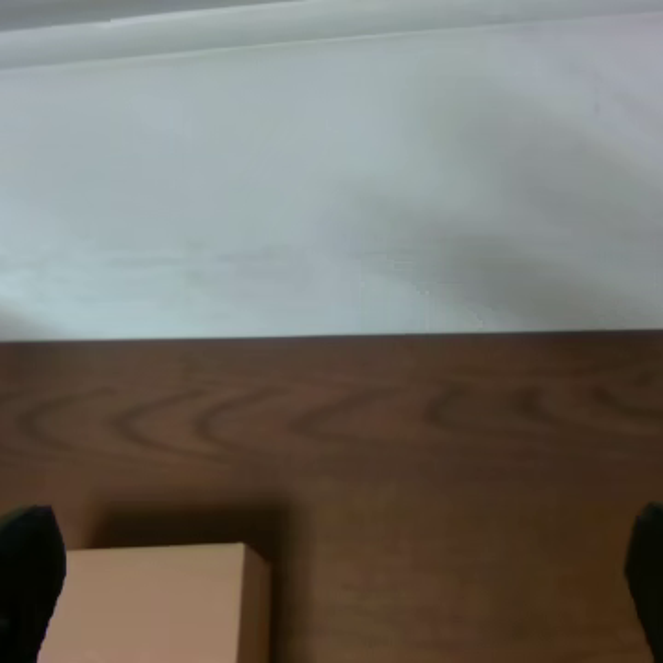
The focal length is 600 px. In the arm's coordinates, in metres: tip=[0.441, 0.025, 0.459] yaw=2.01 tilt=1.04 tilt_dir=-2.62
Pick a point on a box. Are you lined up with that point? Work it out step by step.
Box: at (164, 599)
Going straight down, the gripper lands: below the image
Gap right in the image ≈ -0.187 m
Gap up in the image ≈ 0.059 m
Image right, in the arm's axes = (cos(yaw), sin(yaw)) = (cos(2.01), sin(2.01)) = (-0.425, 0.905)
Image up, in the arm's axes = (-sin(yaw), cos(yaw)) = (-0.905, -0.425)
Move = gap right × image right + gap up × image up = -0.187 × (-0.425, 0.905) + 0.059 × (-0.905, -0.425) = (0.026, -0.194) m
Target = tip + move = (0.441, 0.025) + (0.026, -0.194) = (0.467, -0.169) m
Distance to move = √(0.026² + (-0.194)²) = 0.196 m
Lined up (within 0.02 m)? 0.196 ≥ 0.02, so no
